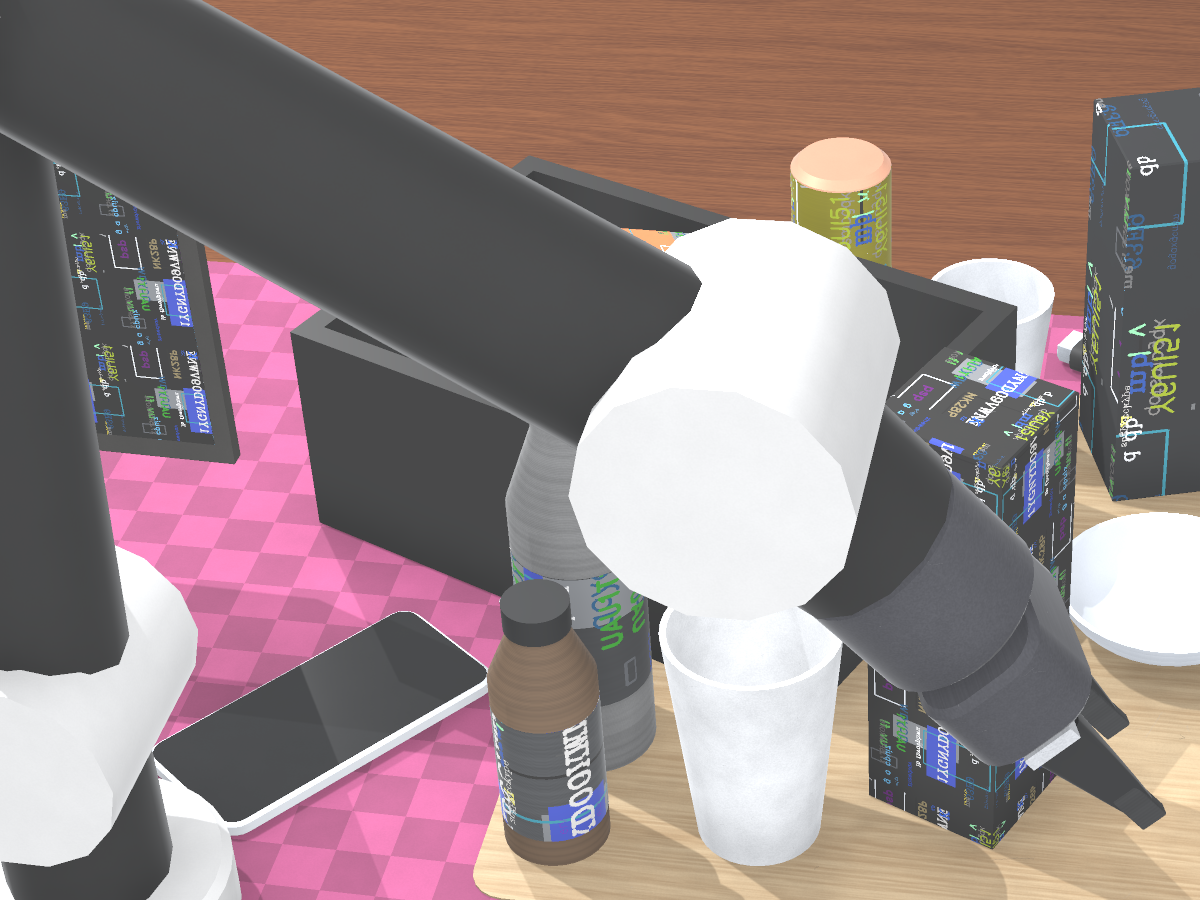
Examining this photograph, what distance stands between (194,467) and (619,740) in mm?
345

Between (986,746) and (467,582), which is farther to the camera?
(467,582)

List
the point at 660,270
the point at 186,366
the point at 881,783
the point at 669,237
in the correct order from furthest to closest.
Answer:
the point at 669,237 > the point at 186,366 > the point at 881,783 > the point at 660,270

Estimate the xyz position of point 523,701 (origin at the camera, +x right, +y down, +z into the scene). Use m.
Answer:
(-0.033, 0.107, 1.188)

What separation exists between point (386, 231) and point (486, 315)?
0.043 metres

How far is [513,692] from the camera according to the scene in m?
1.189

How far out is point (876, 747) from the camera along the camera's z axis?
1244 millimetres

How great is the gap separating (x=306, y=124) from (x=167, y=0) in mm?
67

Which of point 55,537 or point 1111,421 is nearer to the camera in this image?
point 55,537

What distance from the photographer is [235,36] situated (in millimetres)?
929

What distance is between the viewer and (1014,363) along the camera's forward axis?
1.384 meters

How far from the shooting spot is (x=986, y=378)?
1159mm

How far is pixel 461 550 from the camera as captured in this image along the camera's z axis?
139.8cm

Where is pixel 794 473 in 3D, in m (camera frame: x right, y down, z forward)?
(0.062, 0.007, 0.880)

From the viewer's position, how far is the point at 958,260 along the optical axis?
286.0 centimetres

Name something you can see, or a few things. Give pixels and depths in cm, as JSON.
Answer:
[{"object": "bottle", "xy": [547, 729], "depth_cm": 119.4}]

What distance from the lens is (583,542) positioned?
1.210m

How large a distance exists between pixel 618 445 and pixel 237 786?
1.514 feet
